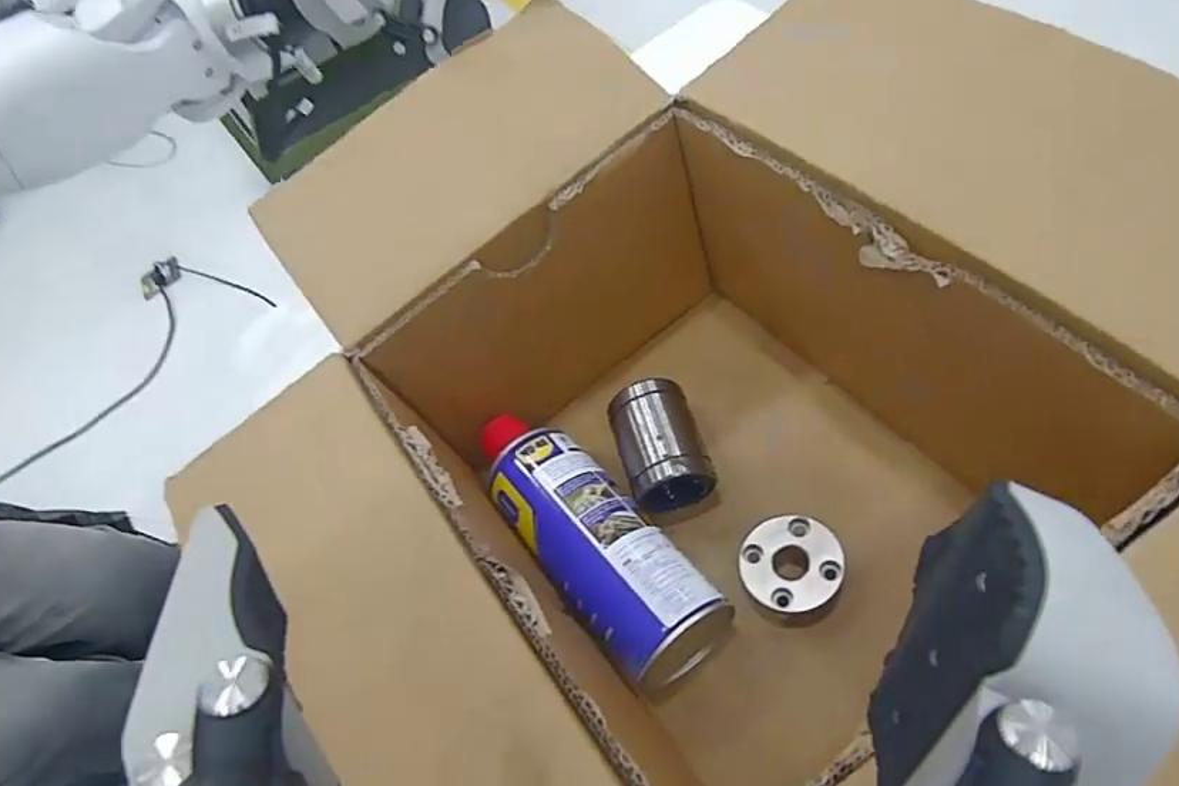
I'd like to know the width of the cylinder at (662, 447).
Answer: 0.052 m.
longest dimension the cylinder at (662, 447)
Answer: 0.092 m.
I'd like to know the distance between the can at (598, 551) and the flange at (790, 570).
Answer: 0.118 m.
